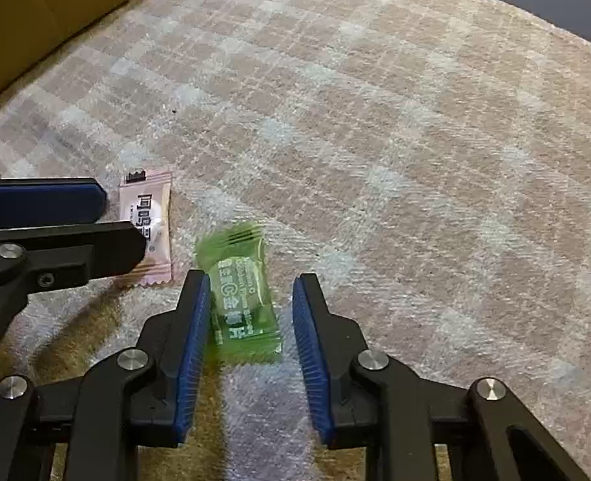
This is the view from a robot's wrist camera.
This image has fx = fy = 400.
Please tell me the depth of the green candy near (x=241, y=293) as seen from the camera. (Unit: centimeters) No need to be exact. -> About 13 cm.
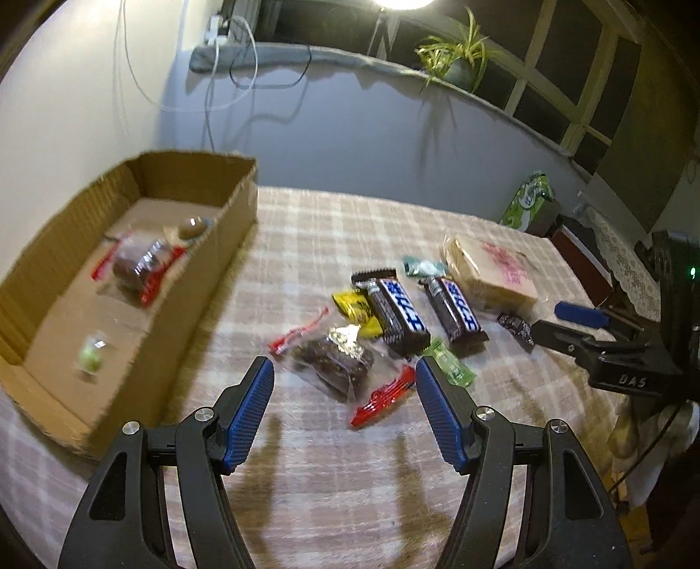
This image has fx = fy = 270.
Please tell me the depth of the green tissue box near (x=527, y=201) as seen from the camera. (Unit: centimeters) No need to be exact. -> About 75 cm.
